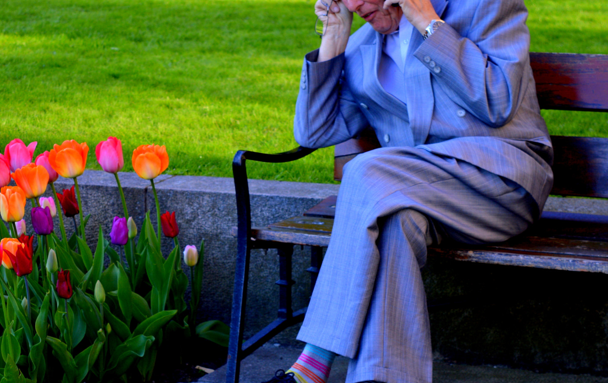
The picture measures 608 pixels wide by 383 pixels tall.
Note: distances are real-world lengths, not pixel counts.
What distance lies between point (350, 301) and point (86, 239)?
271 cm

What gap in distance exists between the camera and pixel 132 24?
14526 mm

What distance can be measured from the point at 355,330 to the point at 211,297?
2514 millimetres

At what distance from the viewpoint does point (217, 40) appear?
13.7 meters

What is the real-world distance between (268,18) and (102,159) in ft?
30.0

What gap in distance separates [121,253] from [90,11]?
8.39 m

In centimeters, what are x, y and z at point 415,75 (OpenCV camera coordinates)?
(35, -36, 587)

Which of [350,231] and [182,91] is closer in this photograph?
[350,231]

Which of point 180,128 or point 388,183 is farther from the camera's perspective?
point 180,128

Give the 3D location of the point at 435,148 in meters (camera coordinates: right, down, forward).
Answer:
(0.38, -0.12, 5.43)

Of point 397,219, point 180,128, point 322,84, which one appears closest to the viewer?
point 397,219

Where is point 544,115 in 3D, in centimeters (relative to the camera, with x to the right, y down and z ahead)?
(130, -41, 1013)

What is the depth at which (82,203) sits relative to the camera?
7.30 m

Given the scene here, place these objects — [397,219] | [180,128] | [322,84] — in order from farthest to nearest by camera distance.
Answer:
[180,128] > [322,84] > [397,219]

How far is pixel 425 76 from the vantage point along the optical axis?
5827mm

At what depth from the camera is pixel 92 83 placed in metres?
11.5

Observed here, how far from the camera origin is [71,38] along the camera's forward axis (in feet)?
45.0

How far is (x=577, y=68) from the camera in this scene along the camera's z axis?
21.0 feet

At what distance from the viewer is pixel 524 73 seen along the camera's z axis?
18.6ft

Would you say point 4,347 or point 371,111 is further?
point 371,111

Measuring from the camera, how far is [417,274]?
5.01 m

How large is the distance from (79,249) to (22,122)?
11.8 feet

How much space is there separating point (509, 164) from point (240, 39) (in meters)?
8.43
